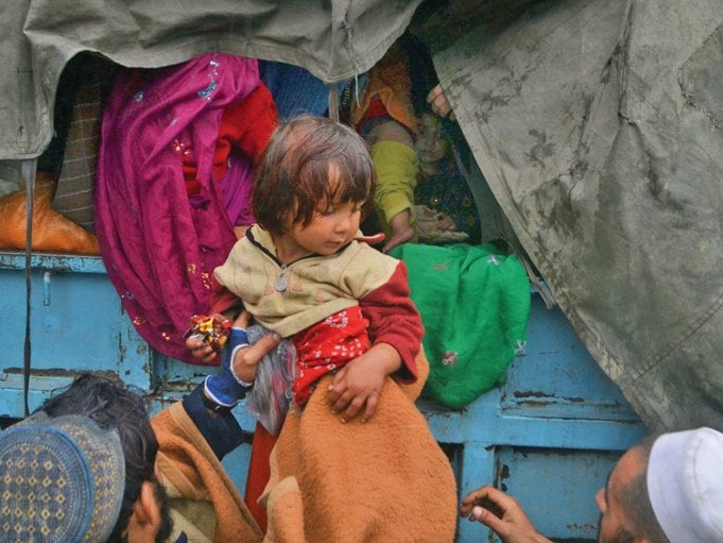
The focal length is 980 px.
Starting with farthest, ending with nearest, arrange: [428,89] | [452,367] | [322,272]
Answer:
[428,89]
[452,367]
[322,272]

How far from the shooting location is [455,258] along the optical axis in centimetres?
278

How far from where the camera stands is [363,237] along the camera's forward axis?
7.67 ft

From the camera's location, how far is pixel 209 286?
277 cm

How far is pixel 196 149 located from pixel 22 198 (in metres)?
0.60

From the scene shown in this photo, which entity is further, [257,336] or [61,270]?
[61,270]

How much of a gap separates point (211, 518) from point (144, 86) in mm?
1273

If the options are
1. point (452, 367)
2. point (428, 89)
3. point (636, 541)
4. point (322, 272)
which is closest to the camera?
point (636, 541)

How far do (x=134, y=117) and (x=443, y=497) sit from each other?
55.6 inches

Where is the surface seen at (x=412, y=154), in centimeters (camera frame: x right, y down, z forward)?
(16, -36, 301)

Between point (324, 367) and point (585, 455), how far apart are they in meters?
0.98

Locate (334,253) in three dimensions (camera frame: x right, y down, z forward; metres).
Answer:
(-0.06, -0.04, 2.28)

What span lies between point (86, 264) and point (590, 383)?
1.48m

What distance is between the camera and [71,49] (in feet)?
8.72

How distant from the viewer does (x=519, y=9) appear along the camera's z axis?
277 centimetres

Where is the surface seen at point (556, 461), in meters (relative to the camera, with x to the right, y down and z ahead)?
(0.56, 0.54, 2.81)

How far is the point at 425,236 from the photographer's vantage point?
3053 mm

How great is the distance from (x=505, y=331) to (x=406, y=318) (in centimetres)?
54

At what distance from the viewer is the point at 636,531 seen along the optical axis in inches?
73.8

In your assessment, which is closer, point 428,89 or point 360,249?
point 360,249

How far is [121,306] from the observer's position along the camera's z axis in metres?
2.89

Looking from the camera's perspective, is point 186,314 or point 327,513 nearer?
point 327,513

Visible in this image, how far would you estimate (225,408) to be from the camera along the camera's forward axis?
2.43m
